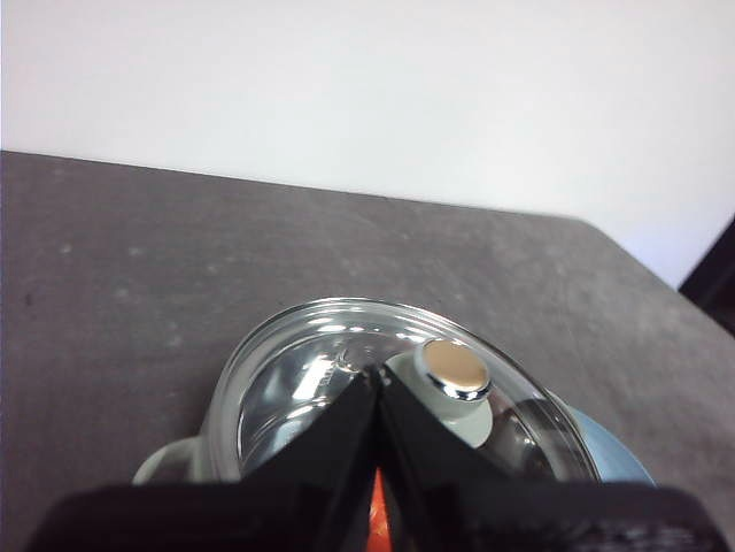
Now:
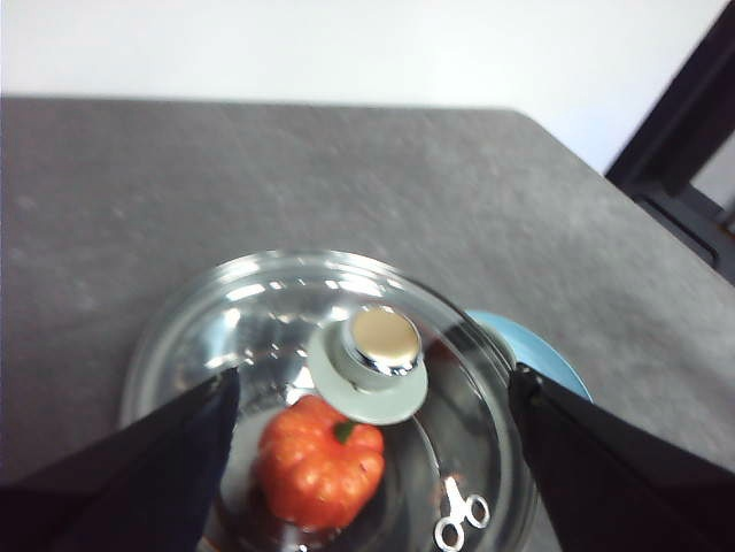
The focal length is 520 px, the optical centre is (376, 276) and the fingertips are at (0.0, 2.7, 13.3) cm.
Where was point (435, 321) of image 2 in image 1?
[505, 387]
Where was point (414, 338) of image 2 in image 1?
[483, 372]
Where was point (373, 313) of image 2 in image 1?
[445, 342]
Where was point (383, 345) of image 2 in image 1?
[452, 372]
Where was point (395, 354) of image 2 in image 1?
[463, 382]
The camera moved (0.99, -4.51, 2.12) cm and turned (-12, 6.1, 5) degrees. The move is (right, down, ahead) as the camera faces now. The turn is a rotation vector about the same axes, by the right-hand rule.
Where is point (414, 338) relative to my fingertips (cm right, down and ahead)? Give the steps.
In image 1: (483, 372)
Lens distortion: small
With the camera's turn undone = (483, 372) rotated by (12, -6.1, -5) degrees = (428, 254)
Disparity in y = 254 - 338 = -84 px
Pixels from centre = 254 - 276 = -22 px
Depth = (focal length · move down - pixels from centre · move ahead) / disparity = (520 · (-4.51) - (-22) · 2.12) / (-84) = (-2345.2 - (-46.64)) / (-84) = -2298.56 / (-84) = 27.4 cm
Right of the camera = (x - centre x) · depth / focal length = (414 - 376) · 27.4 / 520 = 2.0 cm
Down from the camera = (y - centre y) · depth / focal length = (338 - 276) · 27.4 / 520 = 3.3 cm
Offset = (right, down, depth) - fingertips = (2.0, 3.3, 27.4) - (0.0, 2.7, 13.3) = (2.0, 0.6, 14.1) cm
Between the fingers? no
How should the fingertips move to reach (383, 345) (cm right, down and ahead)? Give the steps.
In image 1: (452, 372)
Lens distortion: small
With the camera's turn undone = (452, 372) rotated by (12, -6.1, -5) degrees = (398, 257)
Disparity in y = 257 - 345 = -88 px
Pixels from centre = 257 - 276 = -19 px
Depth = (focal length · move down - pixels from centre · move ahead) / disparity = (520 · (-4.51) - (-19) · 2.12) / (-88) = (-2345.2 - (-40.28)) / (-88) = -2304.92 / (-88) = 26.2 cm
Right of the camera = (x - centre x) · depth / focal length = (383 - 376) · 26.2 / 520 = 0.4 cm
Down from the camera = (y - centre y) · depth / focal length = (345 - 276) · 26.2 / 520 = 3.5 cm
Offset = (right, down, depth) - fingertips = (0.4, 3.5, 26.2) - (0.0, 2.7, 13.3) = (0.4, 0.8, 12.9) cm
Between the fingers? no
